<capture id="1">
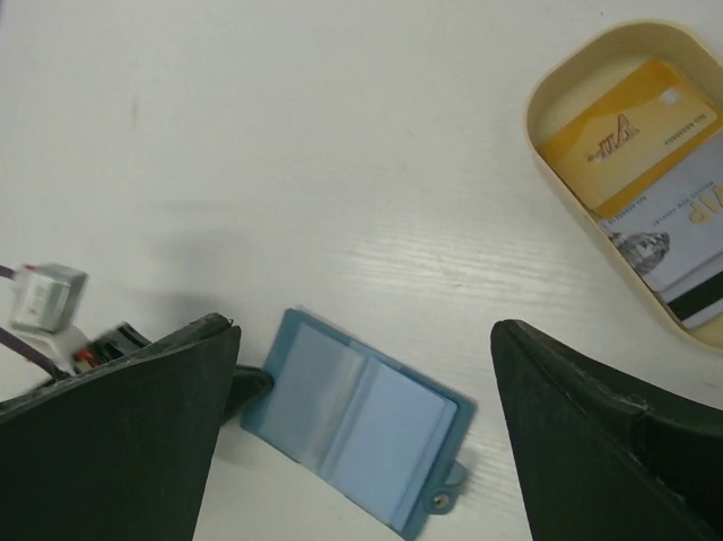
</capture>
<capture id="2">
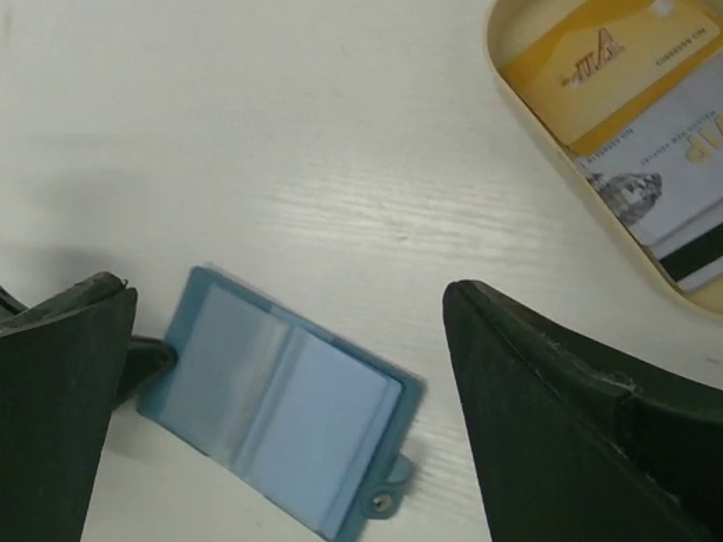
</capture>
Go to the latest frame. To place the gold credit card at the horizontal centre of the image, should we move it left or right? Left
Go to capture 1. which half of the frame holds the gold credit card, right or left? Right
